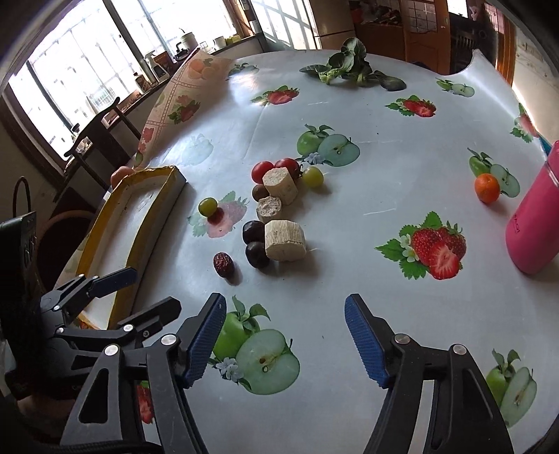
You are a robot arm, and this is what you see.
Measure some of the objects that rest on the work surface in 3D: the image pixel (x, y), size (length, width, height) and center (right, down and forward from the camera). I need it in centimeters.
- beige cylindrical chunk: [284, 240], [3.4, 2.9, 3.2], [0.8, 1.6, 20.1] cm
- brown round nut: [223, 264], [2.3, 2.0, 1.5], [-5.7, 4.2, 21.9] cm
- beige cylindrical chunk: [278, 182], [3.3, 3.0, 3.2], [0.1, -4.6, 25.0] cm
- green grape: [312, 177], [2.3, 2.0, 1.8], [4.0, -5.7, 25.1] cm

